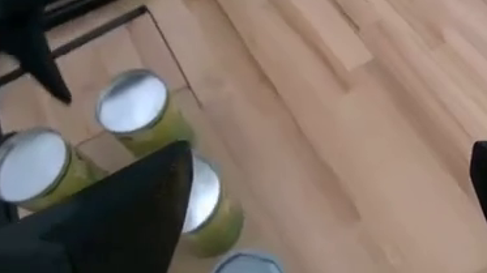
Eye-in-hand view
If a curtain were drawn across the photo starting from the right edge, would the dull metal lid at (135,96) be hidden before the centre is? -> No
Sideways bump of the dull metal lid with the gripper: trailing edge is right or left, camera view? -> Right
